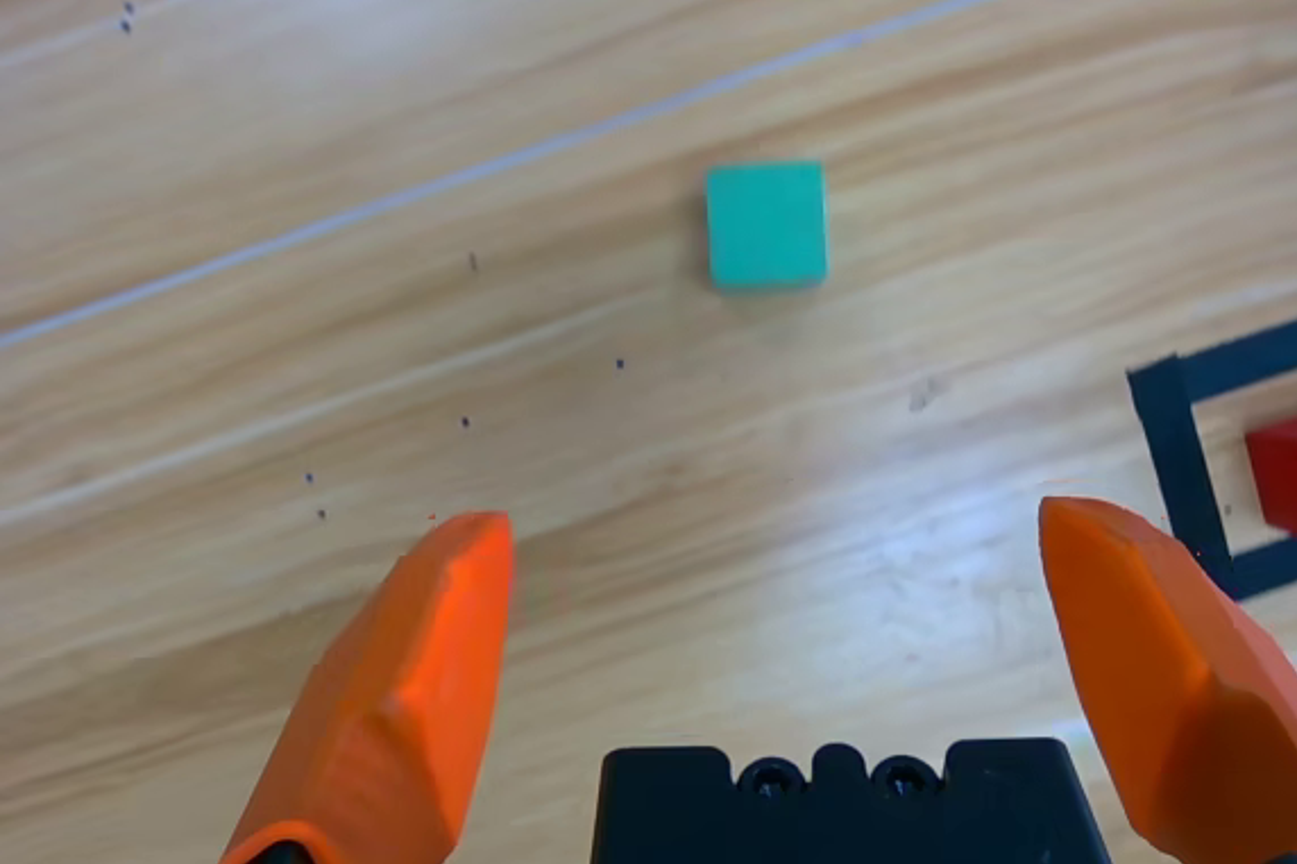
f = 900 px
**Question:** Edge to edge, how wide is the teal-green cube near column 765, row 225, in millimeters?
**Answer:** 41mm

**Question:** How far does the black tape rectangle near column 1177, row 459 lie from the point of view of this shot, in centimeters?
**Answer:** 35.1cm

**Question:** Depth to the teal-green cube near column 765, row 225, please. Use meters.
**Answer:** 0.307m

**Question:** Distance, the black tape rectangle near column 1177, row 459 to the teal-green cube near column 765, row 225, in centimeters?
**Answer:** 18.9cm

